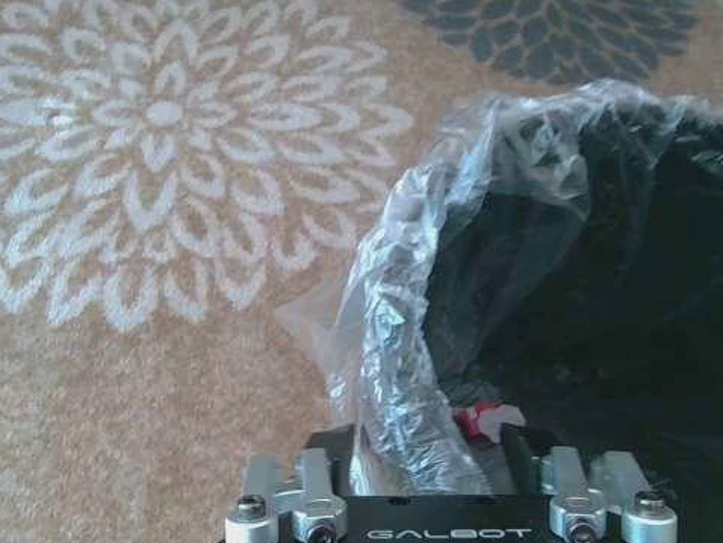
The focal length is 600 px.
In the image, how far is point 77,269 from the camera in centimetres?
47.4

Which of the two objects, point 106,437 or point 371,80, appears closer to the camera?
point 106,437

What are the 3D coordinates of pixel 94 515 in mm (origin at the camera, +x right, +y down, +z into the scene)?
(-170, 156, 380)

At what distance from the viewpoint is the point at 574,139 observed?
0.753 feet

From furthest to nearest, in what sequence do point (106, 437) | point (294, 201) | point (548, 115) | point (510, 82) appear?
1. point (510, 82)
2. point (294, 201)
3. point (106, 437)
4. point (548, 115)

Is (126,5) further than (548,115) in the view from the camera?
Yes

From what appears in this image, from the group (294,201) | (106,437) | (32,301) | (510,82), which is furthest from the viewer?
(510,82)

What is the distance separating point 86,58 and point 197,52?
4.04 inches

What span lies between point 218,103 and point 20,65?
0.19 meters

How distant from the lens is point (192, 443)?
40.8cm

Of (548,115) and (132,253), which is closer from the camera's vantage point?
(548,115)

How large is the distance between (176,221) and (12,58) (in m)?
0.25

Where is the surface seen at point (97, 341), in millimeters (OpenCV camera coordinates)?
(-192, 51, 444)

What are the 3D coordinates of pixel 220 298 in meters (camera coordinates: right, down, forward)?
(-0.109, 0.022, 0.468)

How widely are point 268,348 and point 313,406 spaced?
57 mm

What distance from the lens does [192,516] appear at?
15.06 inches

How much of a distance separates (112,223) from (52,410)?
15.9 cm

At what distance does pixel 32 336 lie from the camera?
44.3cm

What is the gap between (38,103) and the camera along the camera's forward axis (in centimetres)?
56.3

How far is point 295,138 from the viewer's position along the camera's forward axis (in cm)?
56.2

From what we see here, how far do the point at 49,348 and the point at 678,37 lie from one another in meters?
0.72

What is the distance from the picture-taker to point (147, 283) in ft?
1.55

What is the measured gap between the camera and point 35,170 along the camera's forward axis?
52.4 centimetres
